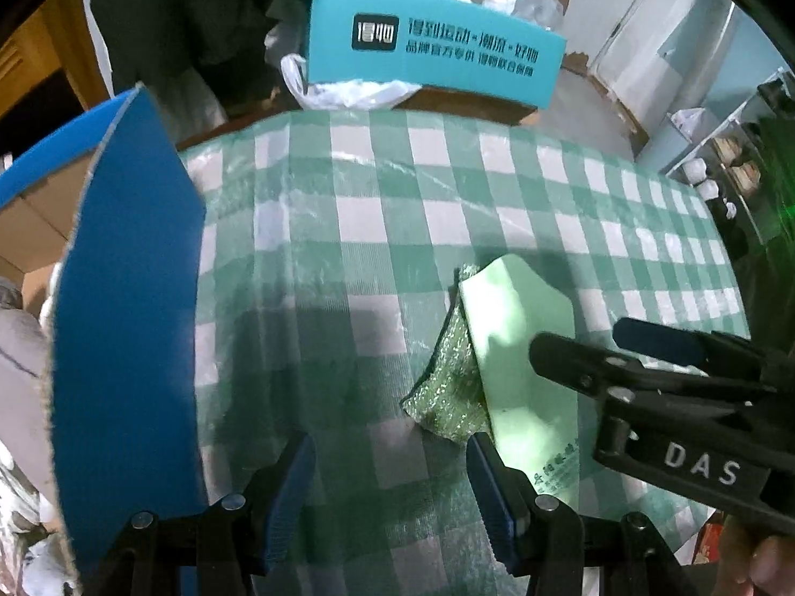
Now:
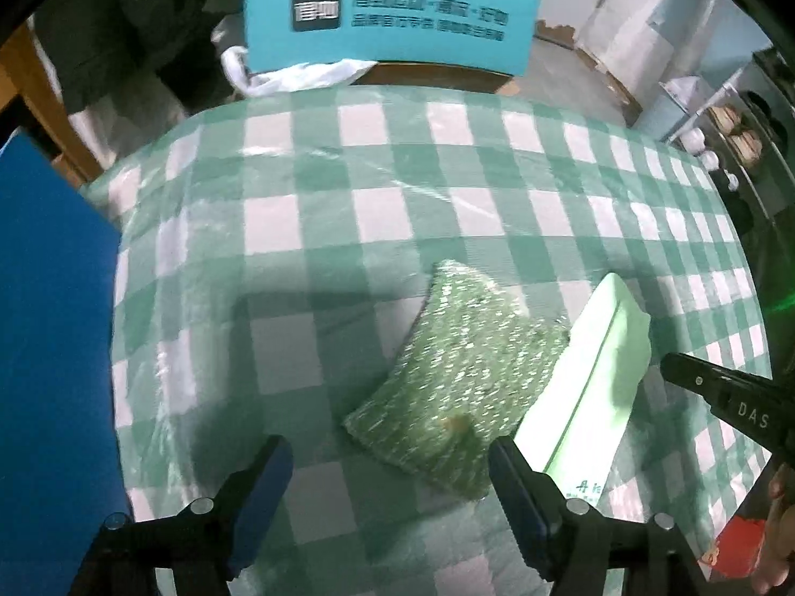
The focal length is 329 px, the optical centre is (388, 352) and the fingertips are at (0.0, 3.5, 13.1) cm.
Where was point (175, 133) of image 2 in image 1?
[261, 128]
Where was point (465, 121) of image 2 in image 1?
[508, 152]
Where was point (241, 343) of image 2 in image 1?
[341, 313]
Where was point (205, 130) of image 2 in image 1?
[294, 131]
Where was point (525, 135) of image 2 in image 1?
[554, 168]
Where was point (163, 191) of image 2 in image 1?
[255, 177]
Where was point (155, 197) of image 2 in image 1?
[244, 182]
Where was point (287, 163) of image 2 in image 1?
[370, 171]
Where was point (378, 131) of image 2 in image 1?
[441, 154]
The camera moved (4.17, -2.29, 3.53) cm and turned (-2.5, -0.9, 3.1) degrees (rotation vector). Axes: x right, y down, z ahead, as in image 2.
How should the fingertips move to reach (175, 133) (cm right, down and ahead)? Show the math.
Match in image 1: (261, 128)
Lens distortion: too large to triangulate
Depth by eye ≈ 14.9 cm
Right of the camera ≈ -14.4 cm
Down from the camera ≈ -14.7 cm
From the fingertips = (right, down, depth) − fingertips = (-14.4, -14.7, 14.9) − (0.0, 3.5, 13.1) = (-14.4, -18.2, 1.8) cm
If I closed now, would that point be between the fingertips? no
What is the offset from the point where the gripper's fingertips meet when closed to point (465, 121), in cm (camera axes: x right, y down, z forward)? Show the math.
Match in image 1: (508, 152)
Lens distortion: too large to triangulate
Depth by eye ≈ 18.3 cm
Right of the camera ≈ 5.4 cm
Down from the camera ≈ -16.0 cm
From the fingertips = (right, down, depth) − fingertips = (5.4, -16.0, 18.3) − (0.0, 3.5, 13.1) = (5.4, -19.5, 5.2) cm
If I closed now, would that point be between the fingertips? no
